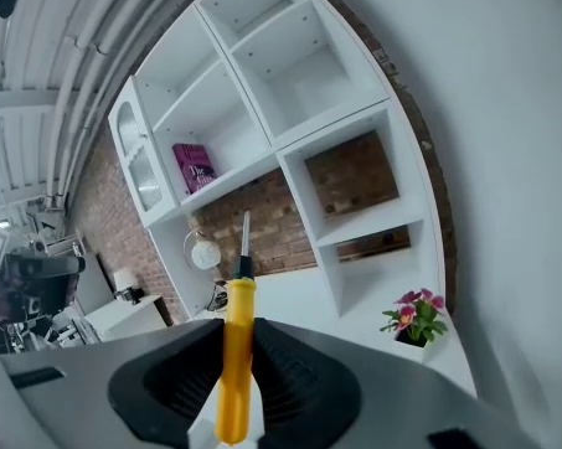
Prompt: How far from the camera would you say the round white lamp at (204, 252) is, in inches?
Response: 30

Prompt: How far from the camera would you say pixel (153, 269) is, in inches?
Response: 55

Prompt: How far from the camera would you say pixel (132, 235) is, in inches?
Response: 54

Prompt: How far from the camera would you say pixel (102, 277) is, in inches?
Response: 73

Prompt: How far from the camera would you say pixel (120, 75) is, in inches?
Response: 36

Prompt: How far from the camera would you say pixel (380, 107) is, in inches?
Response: 14

